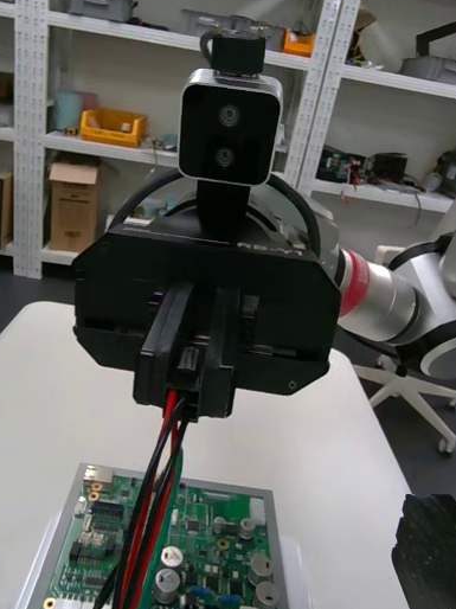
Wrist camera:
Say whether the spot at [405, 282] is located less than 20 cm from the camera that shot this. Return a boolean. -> false
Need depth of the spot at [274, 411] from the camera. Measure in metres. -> 0.838 m
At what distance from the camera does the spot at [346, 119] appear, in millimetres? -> 2672 mm
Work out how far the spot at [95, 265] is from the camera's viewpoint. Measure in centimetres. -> 20.6 cm
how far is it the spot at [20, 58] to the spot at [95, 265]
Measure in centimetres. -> 240.7 cm
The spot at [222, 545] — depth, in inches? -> 15.6 in
